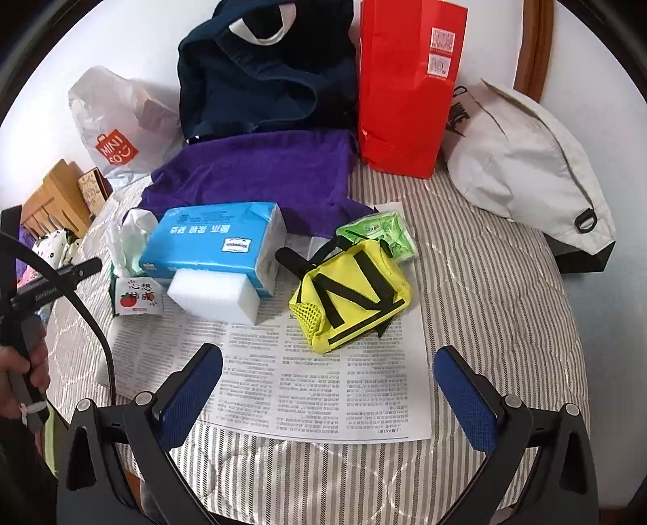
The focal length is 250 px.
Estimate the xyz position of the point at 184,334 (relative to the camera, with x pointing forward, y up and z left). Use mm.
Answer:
(229, -65, 155)

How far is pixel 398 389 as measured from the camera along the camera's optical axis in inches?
7.48

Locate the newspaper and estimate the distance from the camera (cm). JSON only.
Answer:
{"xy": [324, 384], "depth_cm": 19.7}

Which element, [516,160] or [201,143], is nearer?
[516,160]

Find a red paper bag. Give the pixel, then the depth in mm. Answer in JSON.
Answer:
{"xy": [409, 89], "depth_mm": 229}

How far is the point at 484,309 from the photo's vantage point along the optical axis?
22.7 centimetres

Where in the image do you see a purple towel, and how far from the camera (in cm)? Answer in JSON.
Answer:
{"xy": [259, 174], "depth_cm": 36.0}

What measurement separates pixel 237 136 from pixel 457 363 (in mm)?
469

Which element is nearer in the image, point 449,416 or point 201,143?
point 449,416

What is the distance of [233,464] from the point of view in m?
0.159

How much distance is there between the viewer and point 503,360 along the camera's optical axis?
19.4 centimetres

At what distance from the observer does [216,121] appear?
0.371 metres

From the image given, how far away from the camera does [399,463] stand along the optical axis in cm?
15.8

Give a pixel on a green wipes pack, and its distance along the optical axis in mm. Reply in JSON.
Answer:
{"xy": [380, 234], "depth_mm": 245}

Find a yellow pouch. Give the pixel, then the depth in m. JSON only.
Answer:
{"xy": [352, 295], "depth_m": 0.219}

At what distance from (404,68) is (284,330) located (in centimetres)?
32.4

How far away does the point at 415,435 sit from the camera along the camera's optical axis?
16.6 cm

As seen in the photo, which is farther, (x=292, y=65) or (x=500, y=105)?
(x=292, y=65)

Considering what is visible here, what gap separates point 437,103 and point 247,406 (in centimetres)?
39.2

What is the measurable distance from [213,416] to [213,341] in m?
0.077

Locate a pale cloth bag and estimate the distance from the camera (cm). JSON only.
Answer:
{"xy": [526, 162], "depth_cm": 20.3}

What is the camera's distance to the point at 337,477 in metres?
0.155

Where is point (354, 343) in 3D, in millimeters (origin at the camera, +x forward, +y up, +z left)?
(218, -62, -23)
